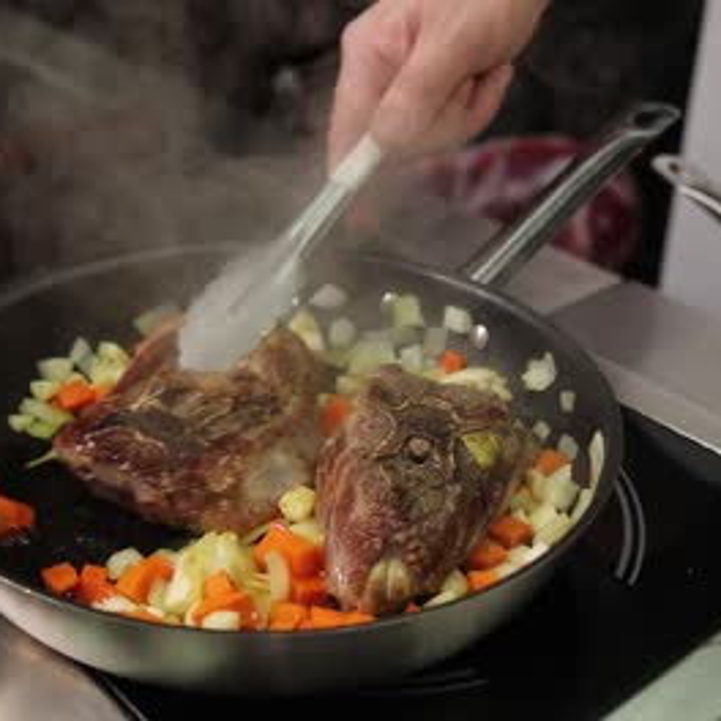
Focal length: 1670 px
Input: Measure the width of the browned meat piece at x=203, y=435 from the image. Report lengths in m. Roughly is fine.
Output: Around 0.10 metres, I'd say.
Input: What's the depth to the browned meat piece at x=203, y=435 (m)? Roughly is fine.
Output: Approximately 0.82 metres.
